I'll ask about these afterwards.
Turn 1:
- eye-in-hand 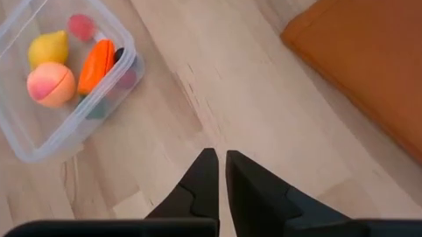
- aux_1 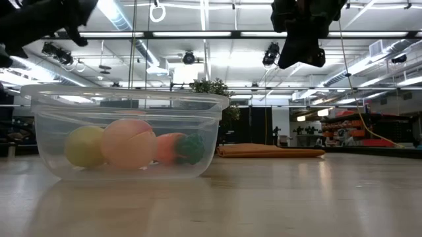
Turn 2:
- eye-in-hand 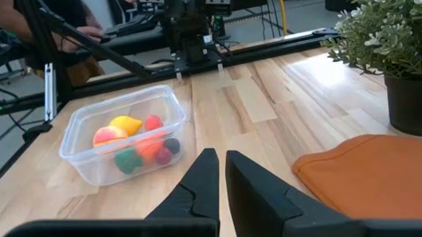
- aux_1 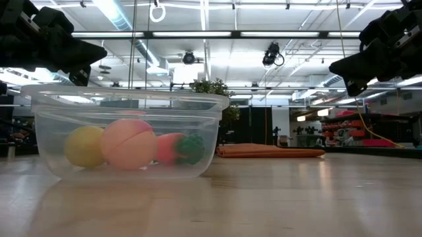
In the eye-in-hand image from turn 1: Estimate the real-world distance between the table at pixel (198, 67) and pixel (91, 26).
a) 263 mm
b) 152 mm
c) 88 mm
b

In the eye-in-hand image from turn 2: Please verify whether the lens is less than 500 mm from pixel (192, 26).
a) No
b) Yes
a

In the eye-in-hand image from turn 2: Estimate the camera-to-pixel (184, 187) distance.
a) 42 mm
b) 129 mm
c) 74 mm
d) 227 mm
c

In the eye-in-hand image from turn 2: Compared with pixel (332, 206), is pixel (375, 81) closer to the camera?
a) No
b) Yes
a

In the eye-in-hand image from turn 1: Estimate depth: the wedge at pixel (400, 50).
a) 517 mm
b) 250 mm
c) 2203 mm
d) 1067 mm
b

